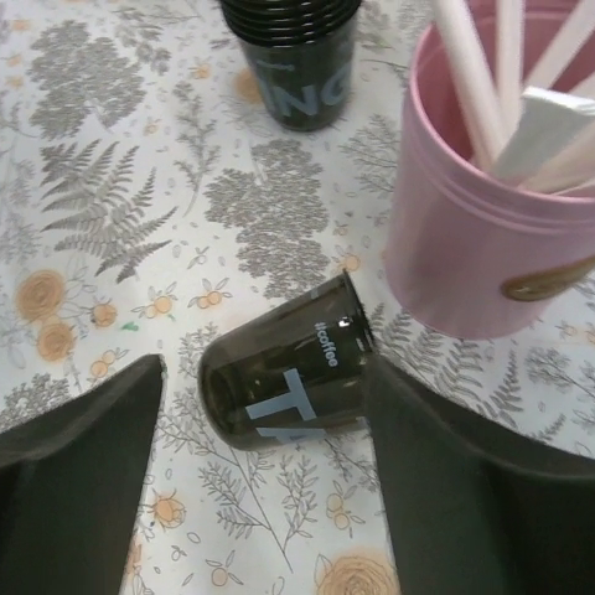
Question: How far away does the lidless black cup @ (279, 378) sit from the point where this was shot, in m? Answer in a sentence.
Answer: In this image, the depth of the lidless black cup @ (279, 378) is roughly 0.222 metres.

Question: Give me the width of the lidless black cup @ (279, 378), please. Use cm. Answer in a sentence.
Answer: The real width of the lidless black cup @ (279, 378) is roughly 6.6 centimetres.

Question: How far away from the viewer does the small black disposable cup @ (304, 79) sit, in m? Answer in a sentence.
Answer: Measured from the camera, the small black disposable cup @ (304, 79) is 0.307 metres away.

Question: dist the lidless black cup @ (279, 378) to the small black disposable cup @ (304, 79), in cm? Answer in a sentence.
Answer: In the real scene, the lidless black cup @ (279, 378) and the small black disposable cup @ (304, 79) are separated by 19.6 centimetres, point to point.

